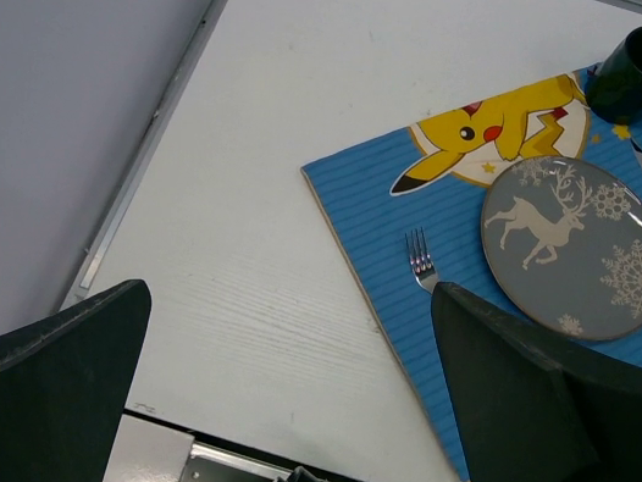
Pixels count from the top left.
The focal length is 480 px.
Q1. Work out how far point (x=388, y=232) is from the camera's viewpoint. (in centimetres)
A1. 51.8 cm

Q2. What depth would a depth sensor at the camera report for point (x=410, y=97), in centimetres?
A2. 59.0 cm

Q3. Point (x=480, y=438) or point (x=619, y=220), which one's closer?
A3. point (x=480, y=438)

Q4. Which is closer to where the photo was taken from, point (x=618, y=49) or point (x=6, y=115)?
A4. point (x=6, y=115)

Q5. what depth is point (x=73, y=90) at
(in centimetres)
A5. 41.7 cm

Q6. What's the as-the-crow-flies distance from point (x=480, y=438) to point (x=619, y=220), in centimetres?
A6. 53.5 cm

